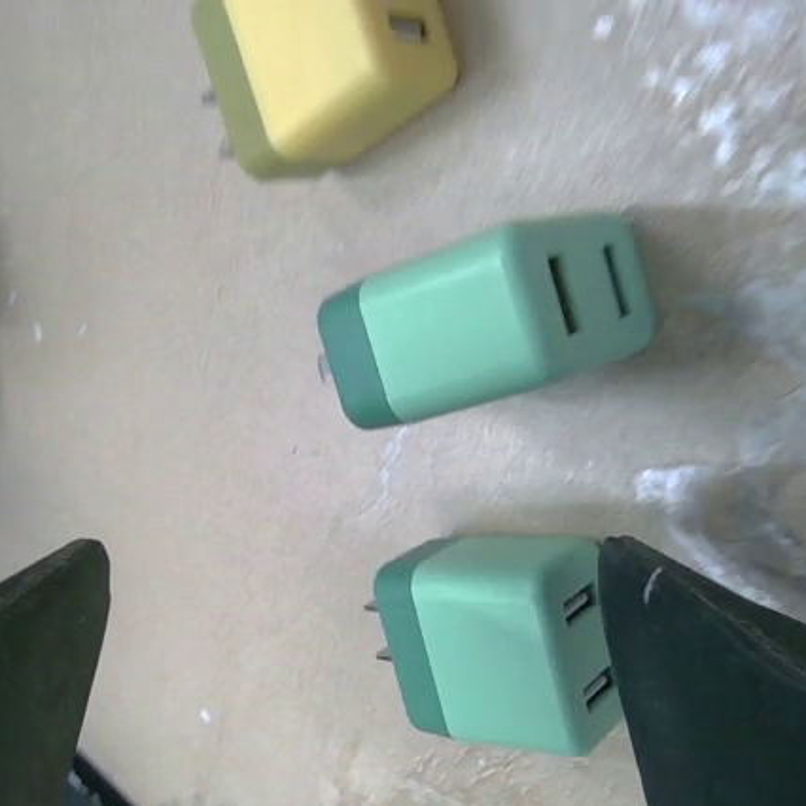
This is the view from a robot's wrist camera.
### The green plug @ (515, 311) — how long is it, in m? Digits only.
0.057

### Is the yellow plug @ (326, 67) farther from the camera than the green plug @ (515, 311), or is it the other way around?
yellow plug

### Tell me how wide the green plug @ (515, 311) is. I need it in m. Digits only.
0.024

